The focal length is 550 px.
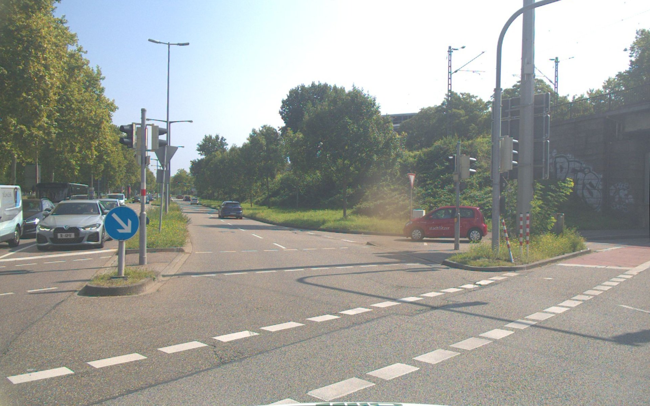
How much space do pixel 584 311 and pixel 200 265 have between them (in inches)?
337

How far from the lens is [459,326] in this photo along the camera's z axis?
6949mm

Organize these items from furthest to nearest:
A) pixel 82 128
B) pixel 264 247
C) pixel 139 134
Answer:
pixel 82 128, pixel 264 247, pixel 139 134

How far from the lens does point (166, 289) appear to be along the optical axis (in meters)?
9.59

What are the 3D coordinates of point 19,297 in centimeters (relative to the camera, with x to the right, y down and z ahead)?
(-496, 150, 873)

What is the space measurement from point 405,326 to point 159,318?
10.4 ft

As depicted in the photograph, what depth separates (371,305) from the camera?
8248 millimetres

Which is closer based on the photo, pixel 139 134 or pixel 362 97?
pixel 139 134

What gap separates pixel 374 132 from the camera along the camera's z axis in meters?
33.8

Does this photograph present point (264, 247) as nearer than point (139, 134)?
No

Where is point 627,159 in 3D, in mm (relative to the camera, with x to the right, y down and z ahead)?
(16557, -2161, 30496)

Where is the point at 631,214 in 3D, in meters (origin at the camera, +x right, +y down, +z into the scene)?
(16.66, 0.77, 30.19)

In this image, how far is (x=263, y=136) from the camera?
64.0 m

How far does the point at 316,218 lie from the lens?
38368mm

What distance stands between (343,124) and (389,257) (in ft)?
61.0

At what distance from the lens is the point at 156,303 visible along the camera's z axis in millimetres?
8218

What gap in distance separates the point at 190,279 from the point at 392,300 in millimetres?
4243

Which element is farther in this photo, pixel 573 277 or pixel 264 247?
pixel 264 247

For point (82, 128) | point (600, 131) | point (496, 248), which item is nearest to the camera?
point (496, 248)

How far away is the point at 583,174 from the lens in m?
33.3

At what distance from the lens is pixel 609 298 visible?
29.8 feet

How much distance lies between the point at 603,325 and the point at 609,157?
27931 millimetres

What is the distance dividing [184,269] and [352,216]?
2503 cm
